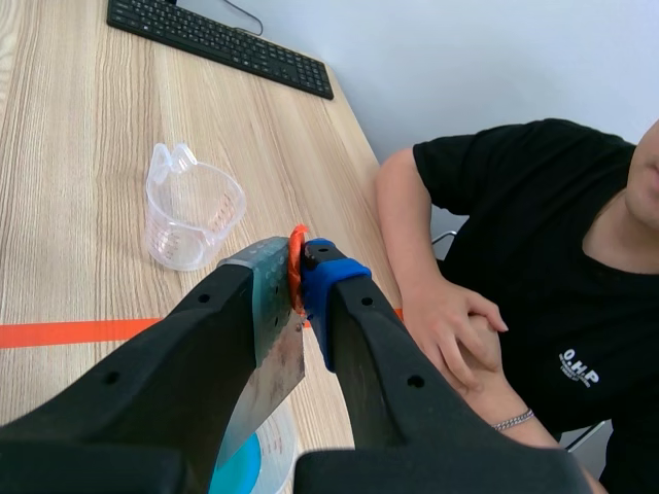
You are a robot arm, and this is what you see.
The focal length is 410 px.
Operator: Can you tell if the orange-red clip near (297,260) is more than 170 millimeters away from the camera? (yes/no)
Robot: no
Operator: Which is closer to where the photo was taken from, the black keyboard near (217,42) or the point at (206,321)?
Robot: the point at (206,321)
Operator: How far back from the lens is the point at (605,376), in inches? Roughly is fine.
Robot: ~19 inches
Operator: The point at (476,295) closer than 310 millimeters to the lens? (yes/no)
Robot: no
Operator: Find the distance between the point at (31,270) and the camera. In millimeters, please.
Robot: ~353 millimeters
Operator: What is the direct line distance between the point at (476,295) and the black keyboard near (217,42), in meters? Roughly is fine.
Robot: ~0.62 meters
